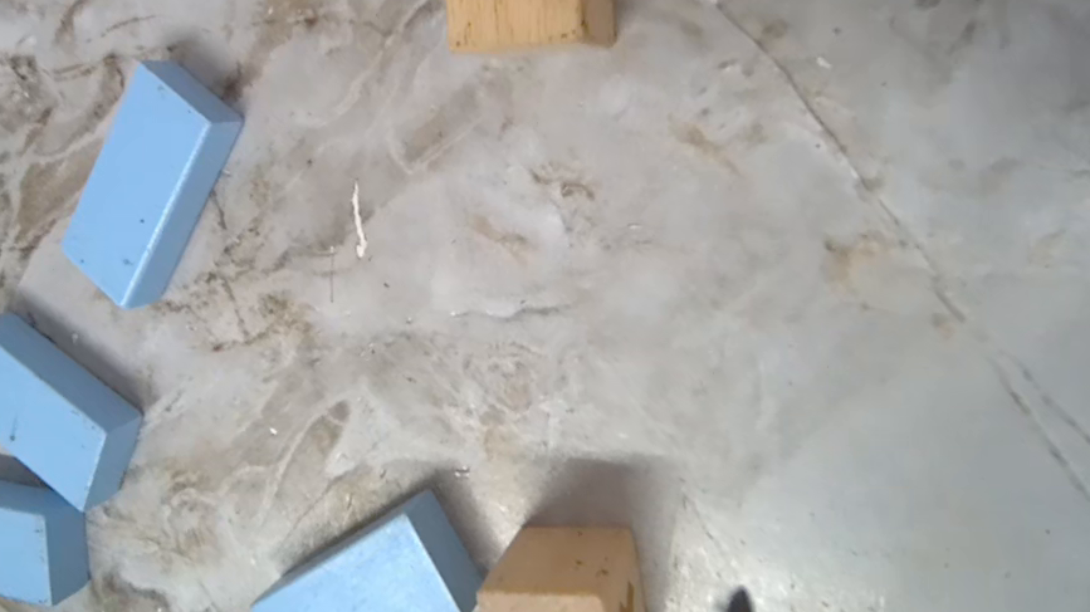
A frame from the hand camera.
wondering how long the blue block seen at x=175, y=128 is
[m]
0.063 meters

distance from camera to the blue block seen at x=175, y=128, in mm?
228 millimeters

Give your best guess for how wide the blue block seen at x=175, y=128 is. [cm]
3.2 centimeters

